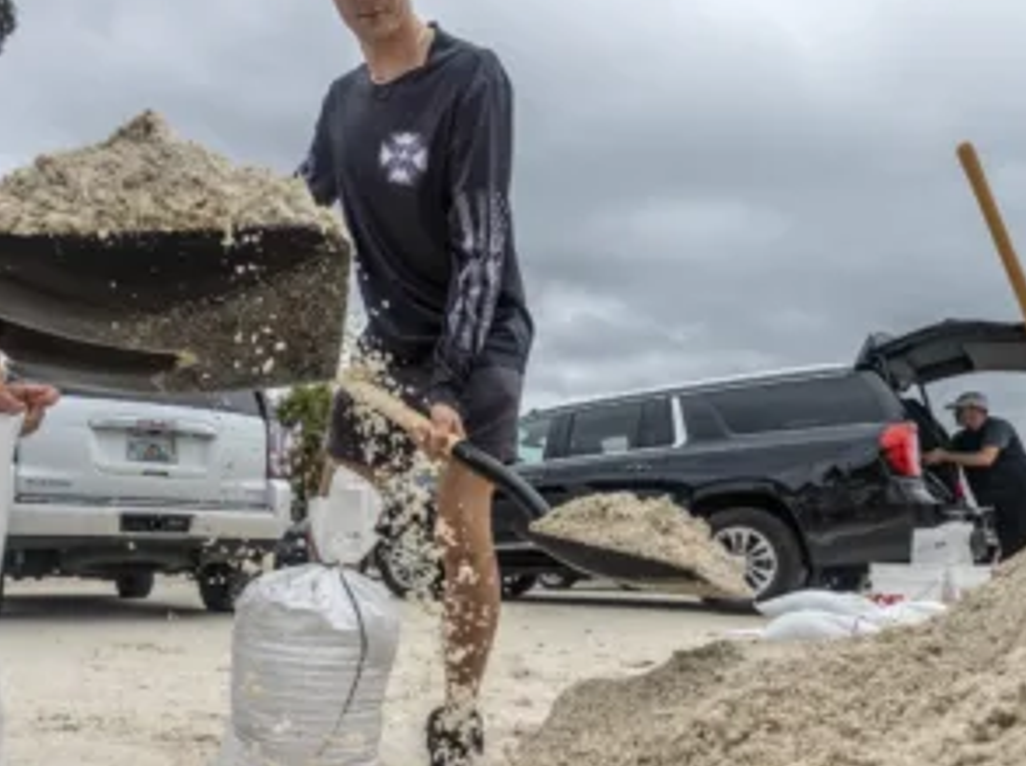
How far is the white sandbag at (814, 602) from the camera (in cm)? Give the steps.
Edge pixels: (757, 605), (872, 603)
Real size ≈ 31.4 cm
Size in pixels = √((872 − 757)² + (605 − 603)²) = 115 px
Focal length ≈ 1090 px
Depth = focal length × real size / size in pixels = 1090 × 31.4 / 115 = 297.6 cm
